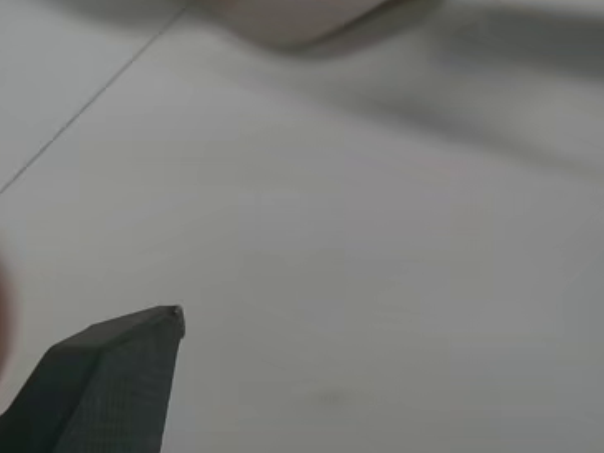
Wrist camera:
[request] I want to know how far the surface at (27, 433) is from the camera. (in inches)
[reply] Looks like 2.5 in.
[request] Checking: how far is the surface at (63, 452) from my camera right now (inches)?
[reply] I'd say 2.5 in.
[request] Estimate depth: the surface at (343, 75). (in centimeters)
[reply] The depth is 34.4 cm.
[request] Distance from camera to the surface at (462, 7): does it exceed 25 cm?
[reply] yep
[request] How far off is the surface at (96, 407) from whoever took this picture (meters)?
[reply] The camera is 0.070 m from the surface at (96, 407).
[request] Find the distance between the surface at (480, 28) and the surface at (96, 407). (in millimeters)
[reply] It's about 333 mm.
